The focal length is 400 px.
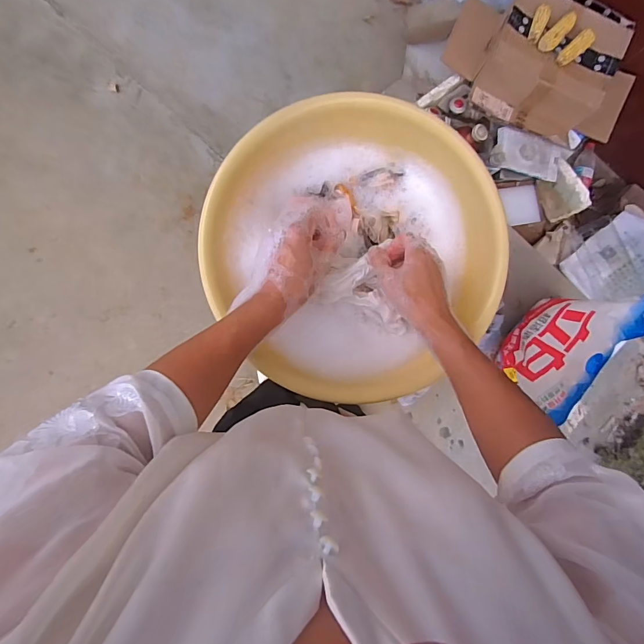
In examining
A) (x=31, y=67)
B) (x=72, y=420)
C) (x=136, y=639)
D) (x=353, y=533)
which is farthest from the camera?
(x=31, y=67)

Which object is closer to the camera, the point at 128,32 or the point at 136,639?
the point at 136,639

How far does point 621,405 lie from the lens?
1.60 meters

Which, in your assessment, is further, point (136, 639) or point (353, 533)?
point (353, 533)

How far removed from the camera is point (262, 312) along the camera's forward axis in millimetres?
438

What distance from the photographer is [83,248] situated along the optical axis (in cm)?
151.7

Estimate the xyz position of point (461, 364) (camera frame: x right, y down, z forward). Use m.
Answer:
(0.152, 0.046, 0.433)

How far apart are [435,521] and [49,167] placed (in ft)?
5.70

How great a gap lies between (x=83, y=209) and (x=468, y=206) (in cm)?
145.0

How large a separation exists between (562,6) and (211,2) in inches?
49.05

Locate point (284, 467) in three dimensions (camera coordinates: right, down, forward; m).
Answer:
(-0.025, 0.102, 0.289)

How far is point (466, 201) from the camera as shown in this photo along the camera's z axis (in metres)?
0.54

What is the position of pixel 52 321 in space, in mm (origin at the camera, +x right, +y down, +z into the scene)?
(-949, -4, 1480)

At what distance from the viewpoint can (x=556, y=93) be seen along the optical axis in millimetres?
1121

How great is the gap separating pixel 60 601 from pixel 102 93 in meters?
1.78

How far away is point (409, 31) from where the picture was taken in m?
1.50

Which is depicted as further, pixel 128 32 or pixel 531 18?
pixel 128 32

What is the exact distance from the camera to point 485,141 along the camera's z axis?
1200 millimetres

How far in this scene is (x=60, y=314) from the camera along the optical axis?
4.855 feet

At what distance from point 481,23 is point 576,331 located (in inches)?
37.76

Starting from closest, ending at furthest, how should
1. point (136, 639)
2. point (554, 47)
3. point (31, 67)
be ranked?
point (136, 639)
point (554, 47)
point (31, 67)

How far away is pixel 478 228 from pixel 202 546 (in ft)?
1.59

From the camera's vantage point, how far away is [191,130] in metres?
1.37
